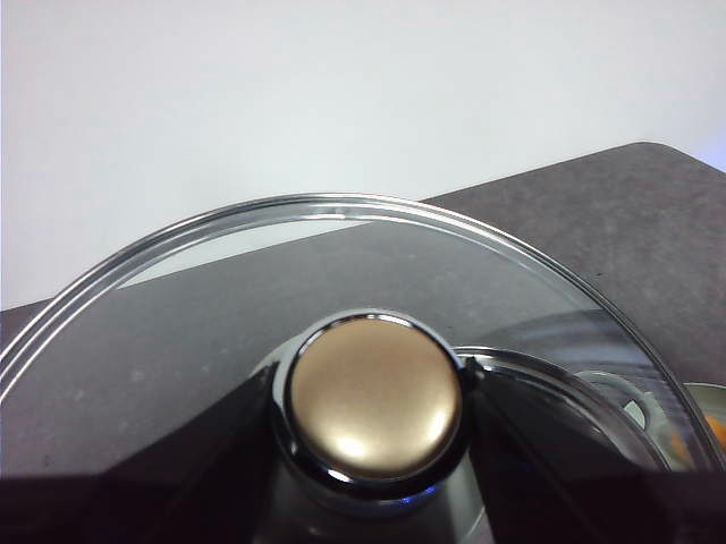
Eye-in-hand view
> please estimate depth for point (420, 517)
Around 11.5 cm.
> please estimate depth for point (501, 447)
Around 9.7 cm.
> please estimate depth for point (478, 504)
Around 12.7 cm.
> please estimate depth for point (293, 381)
Around 10.7 cm.
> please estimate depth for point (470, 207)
Around 86.1 cm.
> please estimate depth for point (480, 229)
Around 22.0 cm.
